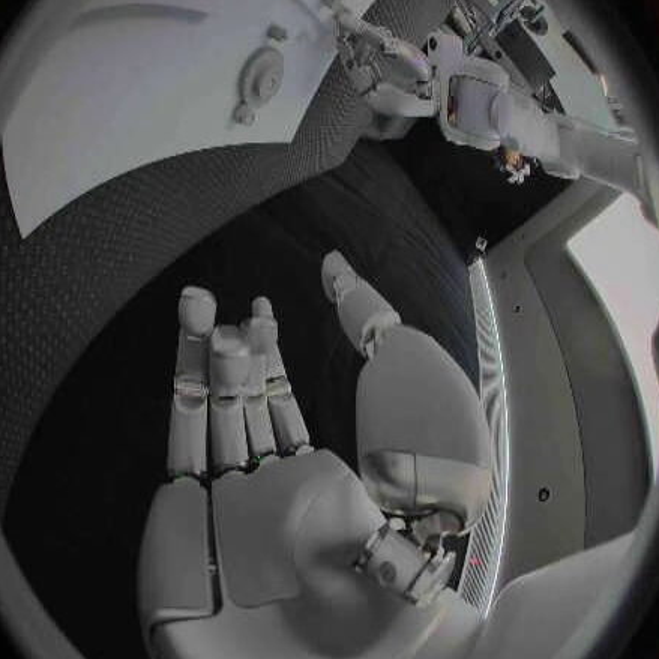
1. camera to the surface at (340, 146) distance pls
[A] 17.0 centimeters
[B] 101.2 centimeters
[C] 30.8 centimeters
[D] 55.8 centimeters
[D] 55.8 centimeters
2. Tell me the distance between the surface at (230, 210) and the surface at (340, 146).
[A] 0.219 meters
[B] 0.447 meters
[B] 0.447 meters
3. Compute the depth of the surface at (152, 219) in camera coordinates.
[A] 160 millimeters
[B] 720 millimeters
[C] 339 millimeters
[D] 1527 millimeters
[A] 160 millimeters
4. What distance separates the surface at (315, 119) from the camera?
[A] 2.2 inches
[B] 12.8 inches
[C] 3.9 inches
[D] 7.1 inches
[B] 12.8 inches
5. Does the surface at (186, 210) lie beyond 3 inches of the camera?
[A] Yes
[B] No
[A] Yes
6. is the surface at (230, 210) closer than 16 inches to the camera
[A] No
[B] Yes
[B] Yes
